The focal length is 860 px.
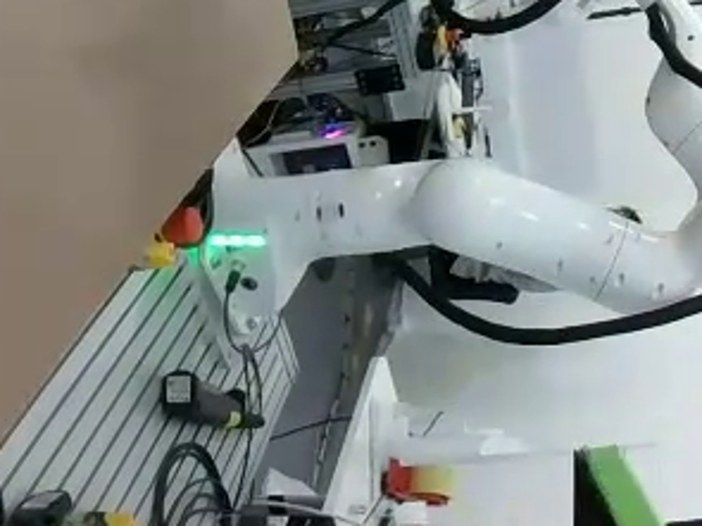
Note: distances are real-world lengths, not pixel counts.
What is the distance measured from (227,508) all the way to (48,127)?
0.652 metres

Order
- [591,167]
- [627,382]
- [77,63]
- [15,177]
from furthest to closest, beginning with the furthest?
[591,167] > [627,382] > [77,63] > [15,177]

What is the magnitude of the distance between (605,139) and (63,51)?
3507 mm

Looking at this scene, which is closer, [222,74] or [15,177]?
[15,177]

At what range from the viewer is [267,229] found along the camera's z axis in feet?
4.177

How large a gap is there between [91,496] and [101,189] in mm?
340

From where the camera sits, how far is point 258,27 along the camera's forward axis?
124.5 cm

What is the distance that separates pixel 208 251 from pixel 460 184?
357 millimetres

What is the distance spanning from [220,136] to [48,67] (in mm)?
406

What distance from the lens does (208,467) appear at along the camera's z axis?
111.2 centimetres

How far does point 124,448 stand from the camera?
0.940 meters

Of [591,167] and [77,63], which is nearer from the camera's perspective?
[77,63]

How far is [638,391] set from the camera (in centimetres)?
293.7

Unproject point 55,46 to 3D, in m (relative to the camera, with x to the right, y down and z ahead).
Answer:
(-0.246, -0.182, 0.679)

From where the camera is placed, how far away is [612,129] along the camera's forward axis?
3.840 m

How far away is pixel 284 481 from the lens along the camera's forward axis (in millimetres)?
1315

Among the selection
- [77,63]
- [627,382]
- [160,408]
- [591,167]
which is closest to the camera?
[77,63]

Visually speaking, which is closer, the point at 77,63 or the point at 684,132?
the point at 77,63

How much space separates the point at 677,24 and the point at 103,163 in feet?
2.463

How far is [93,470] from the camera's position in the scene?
0.878 meters

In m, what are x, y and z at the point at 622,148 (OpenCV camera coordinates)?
(1.269, -0.526, 3.875)

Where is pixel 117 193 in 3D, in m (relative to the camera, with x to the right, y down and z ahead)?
(-0.217, -0.064, 0.785)

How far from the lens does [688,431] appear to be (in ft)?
8.889
